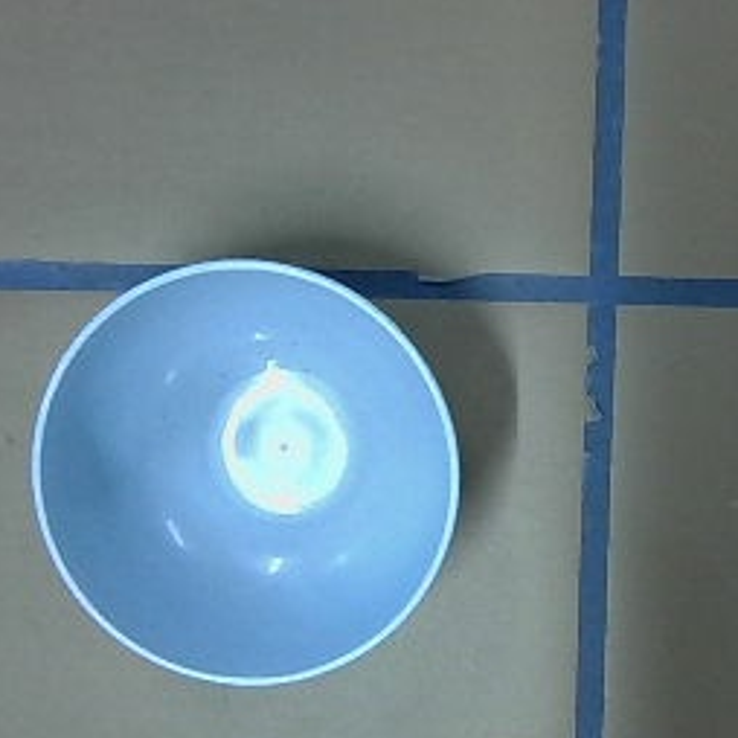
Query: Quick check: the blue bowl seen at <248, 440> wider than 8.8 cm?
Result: yes
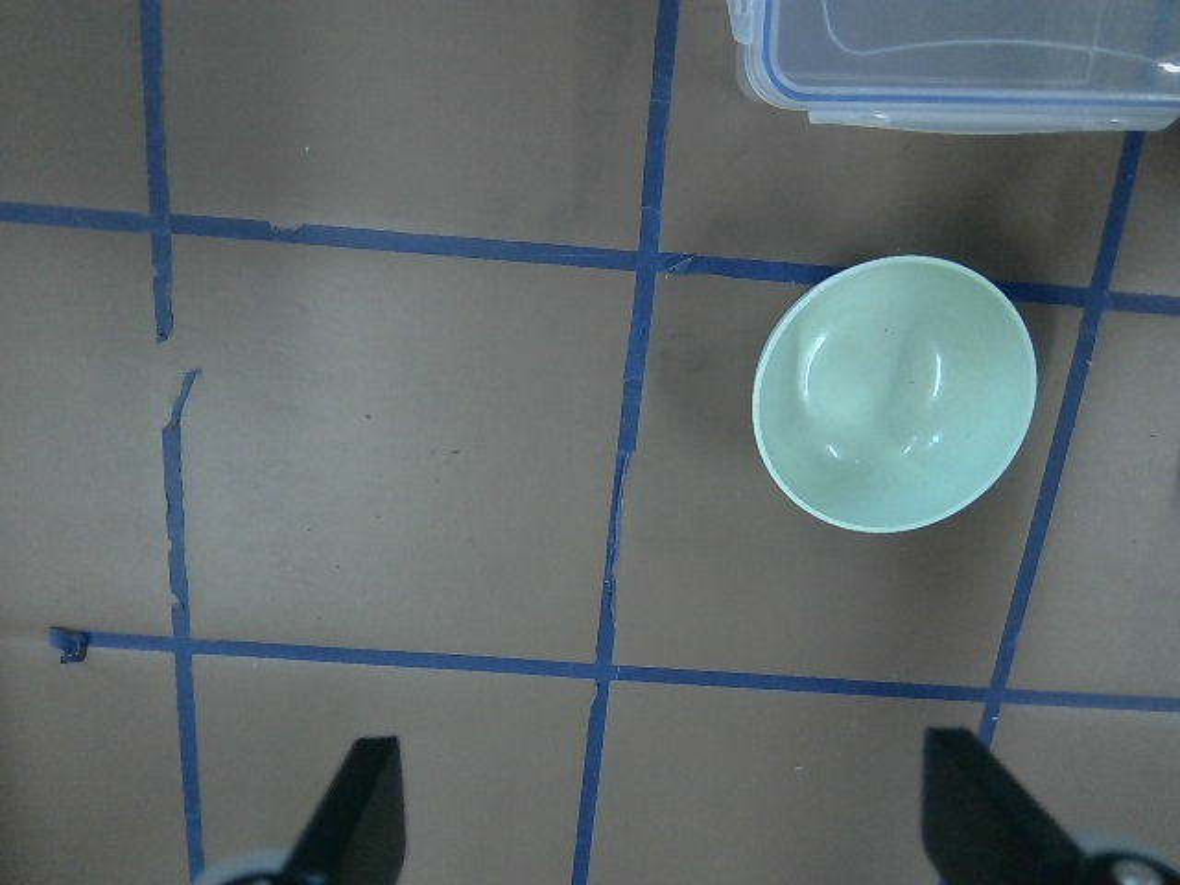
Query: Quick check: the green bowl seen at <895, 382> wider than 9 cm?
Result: yes
